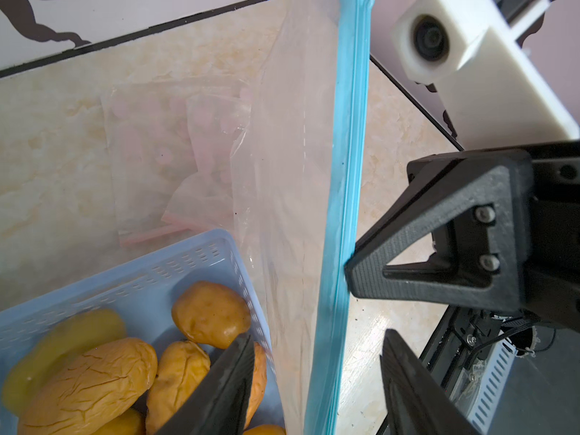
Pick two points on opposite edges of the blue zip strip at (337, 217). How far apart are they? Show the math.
Actual size ≈ 1.4 cm
Endpoints: (326, 216), (357, 219)
Size in the image = sqrt((357 - 326)^2 + (219 - 216)^2) = 31 px
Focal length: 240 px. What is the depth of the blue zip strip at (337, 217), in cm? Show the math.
Depth = focal length * actual size / size in the image = 240 * 1.4 / 31 = 10.8 cm
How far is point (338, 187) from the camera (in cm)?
10.9
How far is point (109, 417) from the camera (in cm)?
20.9
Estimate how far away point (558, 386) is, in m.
0.417
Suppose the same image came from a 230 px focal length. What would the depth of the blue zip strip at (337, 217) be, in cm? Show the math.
Depth = focal length * actual size / size in the image = 230 * 1.4 / 31 = 10.4 cm
